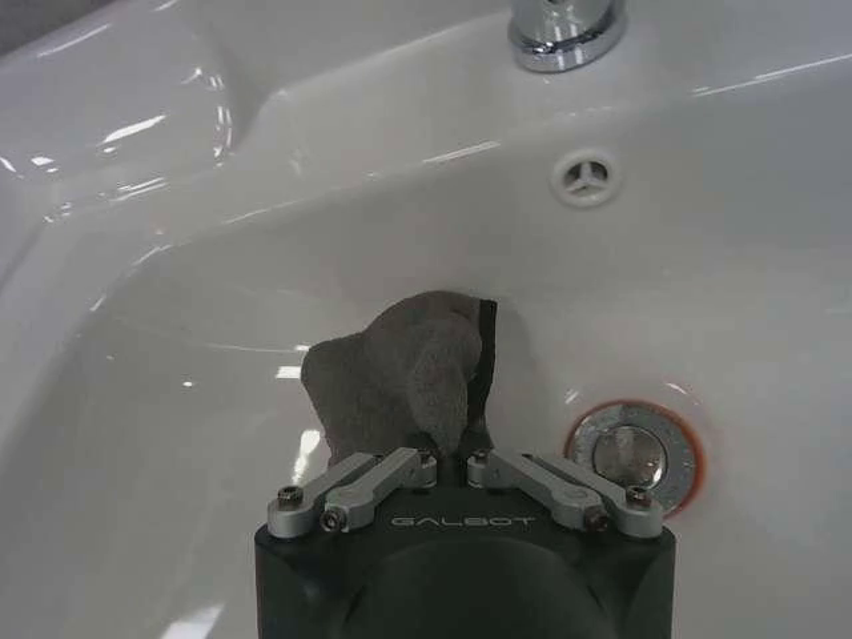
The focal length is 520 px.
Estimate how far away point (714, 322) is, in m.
0.25
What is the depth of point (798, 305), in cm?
23.2
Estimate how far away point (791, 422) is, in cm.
23.2
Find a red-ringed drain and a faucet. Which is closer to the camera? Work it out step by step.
Red-ringed drain: pixel (633, 453), depth ≈ 25.7 cm
Faucet: pixel (566, 27), depth ≈ 20.8 cm
Compare the depths: 20.8 < 25.7
Closer to the camera: faucet
